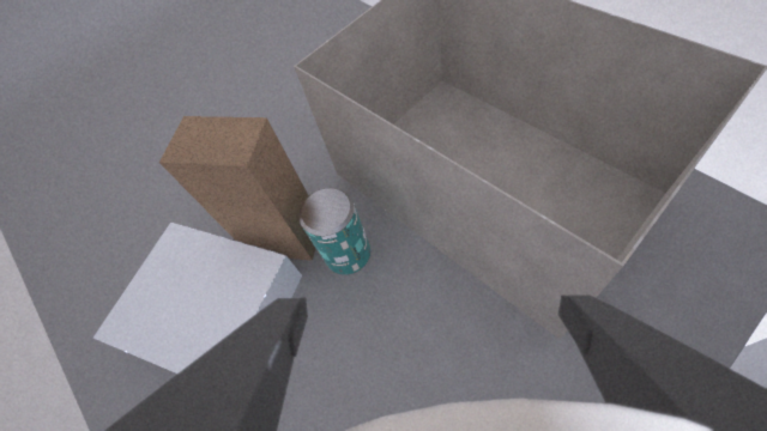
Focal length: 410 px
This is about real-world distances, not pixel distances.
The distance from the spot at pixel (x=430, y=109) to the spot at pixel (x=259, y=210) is 0.360 meters.
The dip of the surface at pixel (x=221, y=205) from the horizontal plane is 90°.
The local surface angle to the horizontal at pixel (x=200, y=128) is 0°.
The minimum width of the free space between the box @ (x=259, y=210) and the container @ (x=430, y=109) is 0.074 meters.
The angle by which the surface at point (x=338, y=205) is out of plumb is 90°.
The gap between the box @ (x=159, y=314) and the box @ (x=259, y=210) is 0.007 meters.
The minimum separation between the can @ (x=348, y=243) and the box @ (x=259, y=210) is 0.016 meters.
